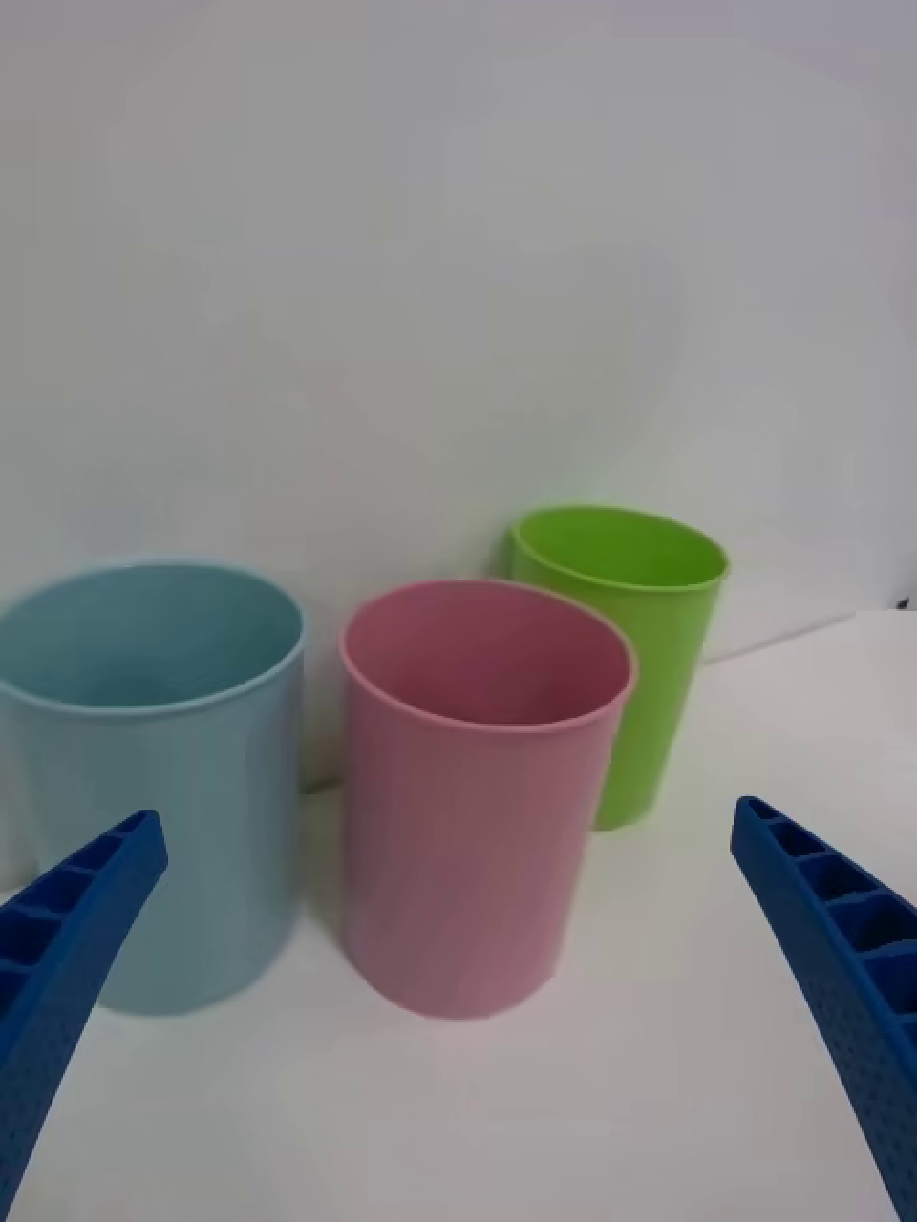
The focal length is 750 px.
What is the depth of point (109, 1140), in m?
0.377
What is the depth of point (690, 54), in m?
0.514
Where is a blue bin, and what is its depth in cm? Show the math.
Pixel: (148, 676)
Edge pixels: (151, 564), (151, 1012)
Apparent size = 1012 - 564 = 448 px
Actual size ~ 26.3 cm
Depth = focal length * actual size / apparent size = 750 * 26.3 / 448 = 44.0 cm
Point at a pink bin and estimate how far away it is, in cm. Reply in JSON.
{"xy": [478, 753], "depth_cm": 34.9}
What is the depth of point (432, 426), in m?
0.532
